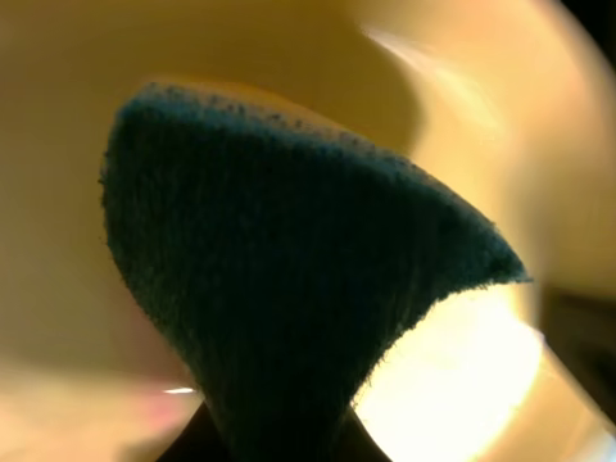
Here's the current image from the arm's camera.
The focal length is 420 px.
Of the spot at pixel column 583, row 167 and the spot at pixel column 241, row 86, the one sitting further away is the spot at pixel column 583, row 167.
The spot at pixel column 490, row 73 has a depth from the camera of 9.8 cm.
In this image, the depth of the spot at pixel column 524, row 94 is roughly 10.2 cm.
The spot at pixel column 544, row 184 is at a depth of 11.3 cm.
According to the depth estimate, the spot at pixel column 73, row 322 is 9.7 cm from the camera.
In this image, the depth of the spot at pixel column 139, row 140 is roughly 7.9 cm.
